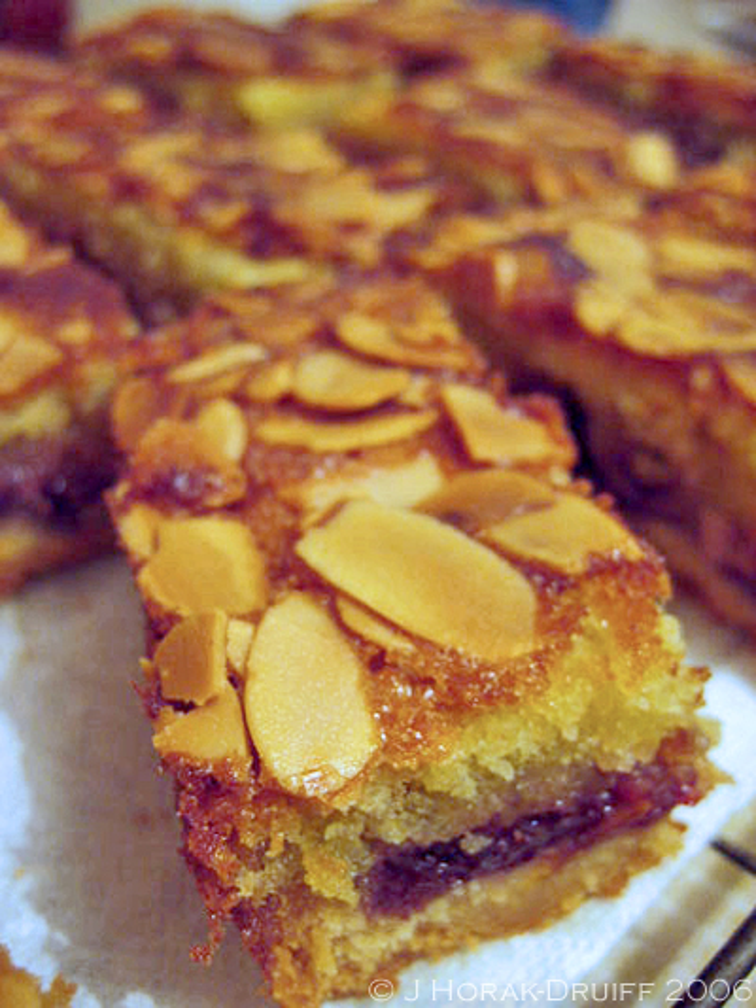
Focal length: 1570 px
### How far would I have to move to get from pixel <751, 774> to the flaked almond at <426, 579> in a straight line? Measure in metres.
0.040 metres.

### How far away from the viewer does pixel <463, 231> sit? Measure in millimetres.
190 millimetres.

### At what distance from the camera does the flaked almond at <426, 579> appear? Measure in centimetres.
12.9 centimetres.

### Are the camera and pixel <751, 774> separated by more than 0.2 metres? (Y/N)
N.

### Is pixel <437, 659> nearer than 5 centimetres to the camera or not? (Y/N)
N.

